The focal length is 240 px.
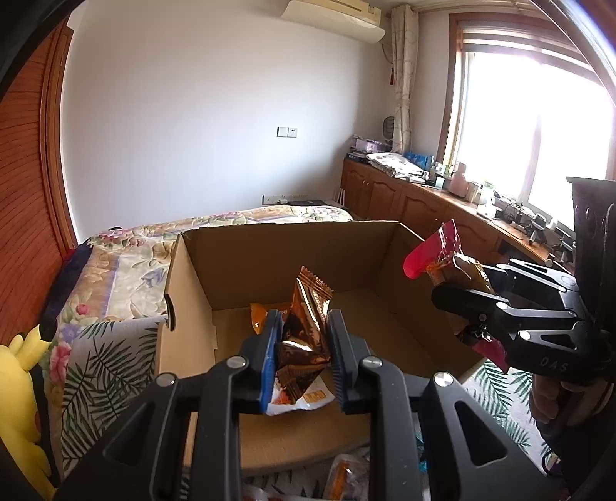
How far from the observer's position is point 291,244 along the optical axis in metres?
0.29

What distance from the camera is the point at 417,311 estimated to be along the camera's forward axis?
302 millimetres

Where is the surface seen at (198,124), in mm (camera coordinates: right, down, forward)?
(-793, -961, 1411)

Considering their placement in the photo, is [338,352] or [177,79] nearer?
[338,352]

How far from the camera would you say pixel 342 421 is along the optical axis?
19.6 cm

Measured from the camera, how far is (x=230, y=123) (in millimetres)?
1515

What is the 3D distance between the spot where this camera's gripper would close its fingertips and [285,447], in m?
0.15

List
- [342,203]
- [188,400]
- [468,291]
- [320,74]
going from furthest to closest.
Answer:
[342,203] > [320,74] > [468,291] > [188,400]

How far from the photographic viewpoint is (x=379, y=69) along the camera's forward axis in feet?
5.41

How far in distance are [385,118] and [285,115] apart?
1.03 metres

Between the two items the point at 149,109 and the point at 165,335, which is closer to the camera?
the point at 165,335

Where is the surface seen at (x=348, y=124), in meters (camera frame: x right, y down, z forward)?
(0.385, -1.191, 1.894)

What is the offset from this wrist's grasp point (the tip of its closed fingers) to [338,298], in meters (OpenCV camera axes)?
(0.051, 0.031, 0.229)

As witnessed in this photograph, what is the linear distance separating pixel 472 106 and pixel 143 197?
268.1 centimetres

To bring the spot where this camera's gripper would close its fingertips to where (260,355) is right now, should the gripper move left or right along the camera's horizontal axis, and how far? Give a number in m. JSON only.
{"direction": "left", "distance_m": 0.017}

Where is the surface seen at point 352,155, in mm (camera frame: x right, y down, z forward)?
(410, -898, 1961)

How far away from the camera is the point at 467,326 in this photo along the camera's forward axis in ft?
0.40

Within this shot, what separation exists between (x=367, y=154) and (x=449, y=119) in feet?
2.46

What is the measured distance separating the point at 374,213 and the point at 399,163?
0.46 m

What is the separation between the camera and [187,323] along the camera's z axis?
0.19m

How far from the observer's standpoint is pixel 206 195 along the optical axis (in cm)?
174.8

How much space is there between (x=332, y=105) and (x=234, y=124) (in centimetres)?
85.0

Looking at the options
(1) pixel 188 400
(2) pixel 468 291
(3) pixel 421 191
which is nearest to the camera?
(1) pixel 188 400

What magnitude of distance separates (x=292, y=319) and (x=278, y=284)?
21.3 centimetres

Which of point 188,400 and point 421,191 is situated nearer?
point 188,400

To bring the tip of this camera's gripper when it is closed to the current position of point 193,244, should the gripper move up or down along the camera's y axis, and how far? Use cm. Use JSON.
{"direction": "up", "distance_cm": 4.8}

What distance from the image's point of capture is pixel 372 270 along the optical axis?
1.210ft
